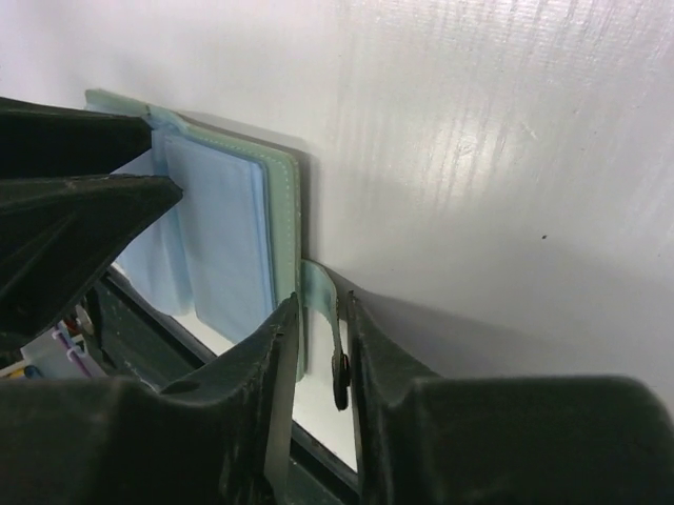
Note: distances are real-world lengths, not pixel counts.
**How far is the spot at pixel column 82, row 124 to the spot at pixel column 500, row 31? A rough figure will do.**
About 162 mm

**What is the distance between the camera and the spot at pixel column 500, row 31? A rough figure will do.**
About 92 mm

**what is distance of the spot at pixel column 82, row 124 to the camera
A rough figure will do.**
About 169 mm

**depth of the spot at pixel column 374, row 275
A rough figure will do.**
About 140 mm

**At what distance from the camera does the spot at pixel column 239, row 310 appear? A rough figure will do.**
About 182 mm

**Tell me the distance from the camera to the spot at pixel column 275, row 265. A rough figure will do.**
About 158 mm

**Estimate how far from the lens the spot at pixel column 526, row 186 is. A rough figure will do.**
About 100 mm

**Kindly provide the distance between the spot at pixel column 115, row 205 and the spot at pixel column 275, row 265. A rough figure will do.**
About 62 mm

